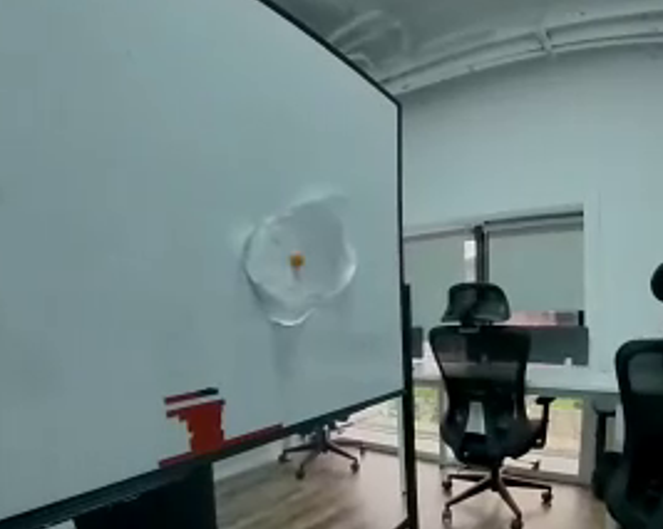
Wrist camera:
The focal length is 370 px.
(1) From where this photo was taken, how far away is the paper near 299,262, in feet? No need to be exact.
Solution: 3 ft.
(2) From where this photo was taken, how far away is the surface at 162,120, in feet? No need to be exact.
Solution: 2 ft.
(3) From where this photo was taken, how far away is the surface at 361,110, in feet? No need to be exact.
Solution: 3 ft.
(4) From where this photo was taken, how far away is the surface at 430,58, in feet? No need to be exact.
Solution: 9 ft.
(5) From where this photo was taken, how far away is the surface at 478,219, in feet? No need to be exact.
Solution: 9 ft.
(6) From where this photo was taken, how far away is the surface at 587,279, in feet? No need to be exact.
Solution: 7 ft.
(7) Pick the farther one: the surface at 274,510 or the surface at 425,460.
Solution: The surface at 425,460.
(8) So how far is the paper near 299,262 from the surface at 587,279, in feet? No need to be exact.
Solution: 7 ft.
